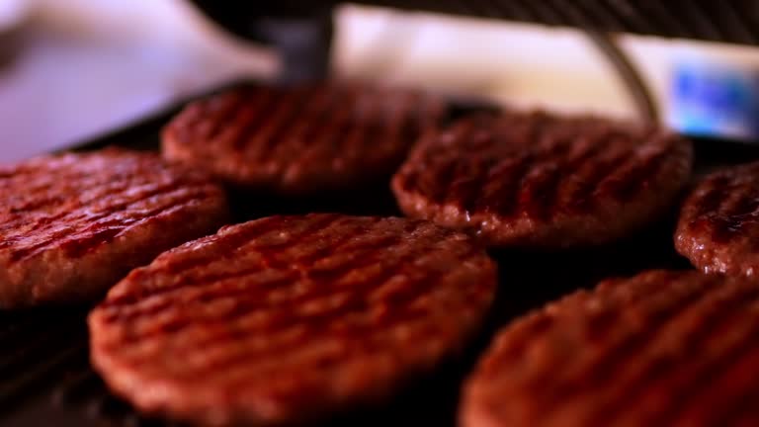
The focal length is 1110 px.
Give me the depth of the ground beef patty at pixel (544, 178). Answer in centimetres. 38.0 cm or so.
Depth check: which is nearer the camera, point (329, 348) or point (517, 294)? Point (329, 348) is in front.
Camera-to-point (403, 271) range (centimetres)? Maybe 32.1 cm.
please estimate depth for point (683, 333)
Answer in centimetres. Somewhere near 28.9 cm.
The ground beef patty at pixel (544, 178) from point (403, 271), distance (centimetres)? About 8.2 cm, straight-line.
